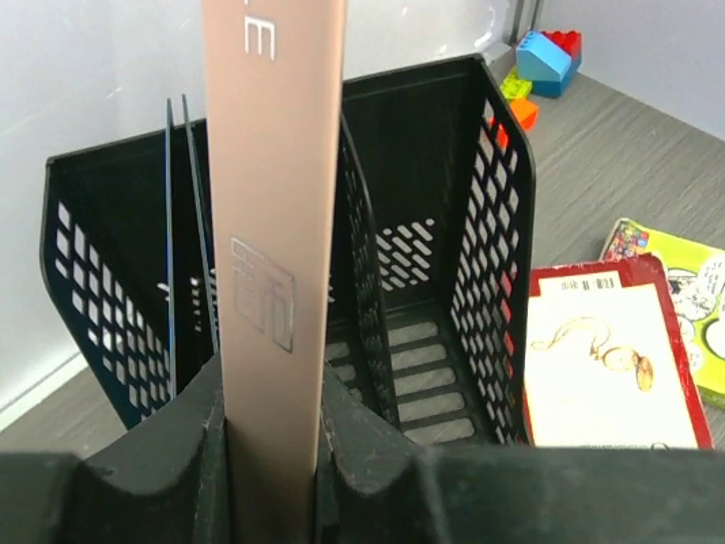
**Question:** Would point (699, 85) be more than 0.3 metres from the camera in this shot? Answer in JSON.
**Answer:** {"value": true}

**Question:** Work out how far point (8, 181) is from the camera's viewpoint. Answer in m. Answer in JSON.
**Answer:** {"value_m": 0.407}

**Question:** Distance between point (8, 181) and point (653, 151) please
Answer in m. Answer in JSON.
**Answer:** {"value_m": 0.620}

**Question:** From where this photo was taken, how far away is point (653, 151) in m? Answer in JSON.
**Answer:** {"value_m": 0.661}

**Question:** what is distance between point (699, 85) and point (393, 404)
Answer in m. Answer in JSON.
**Answer:** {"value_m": 0.478}

**Question:** What distance separates point (393, 404) from the camera in m? Answer in JSON.
**Answer:** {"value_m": 0.458}

**Question:** Estimate the real-world distance between point (591, 302) and point (272, 70). Answer in m. Answer in JSON.
**Answer:** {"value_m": 0.487}

**Question:** which one closer to camera, point (591, 302) or point (272, 70)? Answer in JSON.
**Answer:** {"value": "point (272, 70)"}

